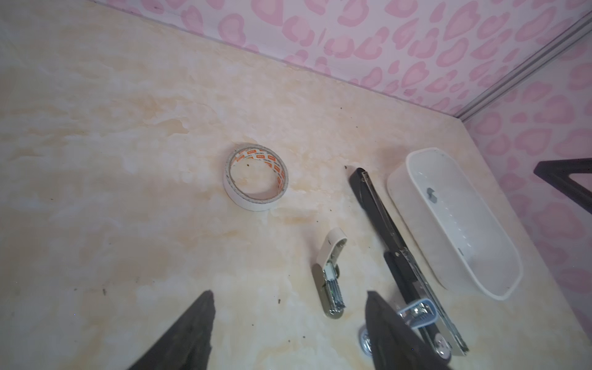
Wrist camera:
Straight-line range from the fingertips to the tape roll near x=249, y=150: 24.3 centimetres.
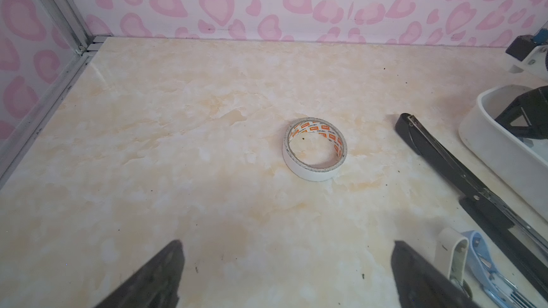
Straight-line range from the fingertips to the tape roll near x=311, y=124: 25.1 centimetres.
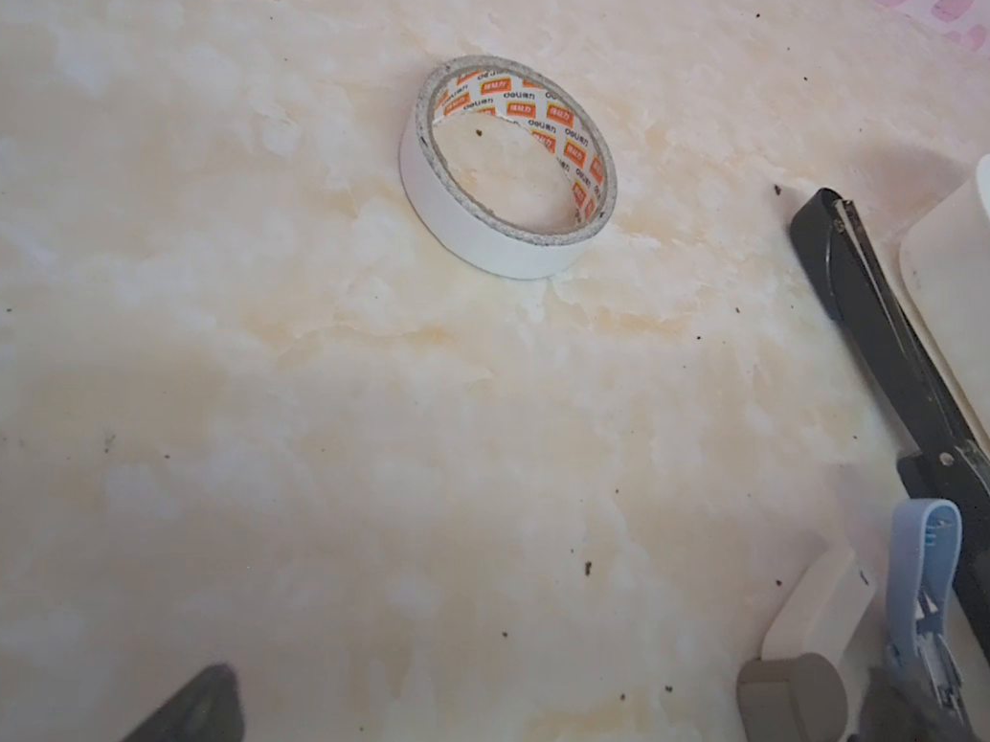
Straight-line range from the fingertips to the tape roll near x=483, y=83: 24.6 centimetres.
